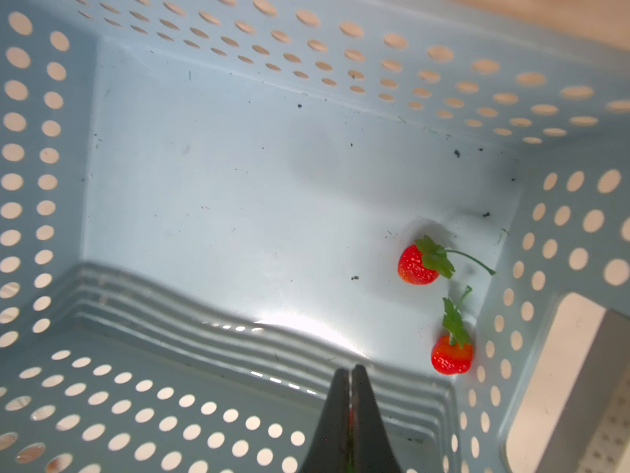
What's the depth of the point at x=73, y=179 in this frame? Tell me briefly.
Relative to the camera, the point at x=73, y=179 sits at a depth of 0.188 metres.
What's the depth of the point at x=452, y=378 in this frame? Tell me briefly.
Relative to the camera, the point at x=452, y=378 sits at a depth of 0.163 metres.
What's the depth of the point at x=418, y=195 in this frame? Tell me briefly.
Relative to the camera, the point at x=418, y=195 sits at a depth of 0.152 metres.
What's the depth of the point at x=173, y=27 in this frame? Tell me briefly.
Relative to the camera, the point at x=173, y=27 sits at a depth of 0.123 metres.
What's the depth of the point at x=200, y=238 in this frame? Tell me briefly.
Relative to the camera, the point at x=200, y=238 sits at a depth of 0.181 metres.
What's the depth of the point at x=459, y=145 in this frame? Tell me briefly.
Relative to the camera, the point at x=459, y=145 sits at a depth of 0.143 metres.
